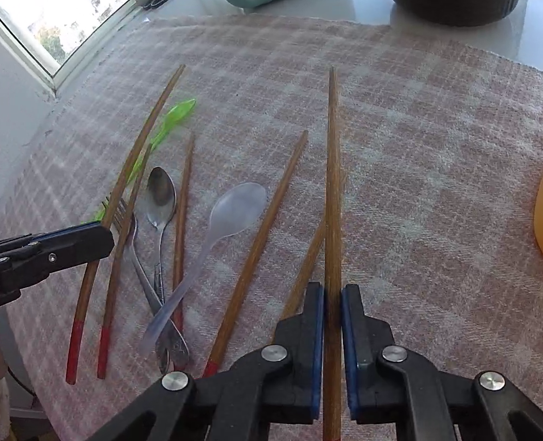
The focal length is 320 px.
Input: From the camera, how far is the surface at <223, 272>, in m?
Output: Approx. 0.215 m.
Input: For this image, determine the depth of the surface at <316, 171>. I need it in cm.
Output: Approx. 21.7 cm.
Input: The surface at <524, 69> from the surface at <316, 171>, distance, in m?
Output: Approx. 0.201 m.
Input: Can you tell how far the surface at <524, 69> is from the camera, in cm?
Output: Approx. 18.0 cm.
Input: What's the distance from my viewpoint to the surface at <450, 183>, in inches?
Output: Approx. 6.9 in.
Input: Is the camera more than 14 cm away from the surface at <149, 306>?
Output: Yes.
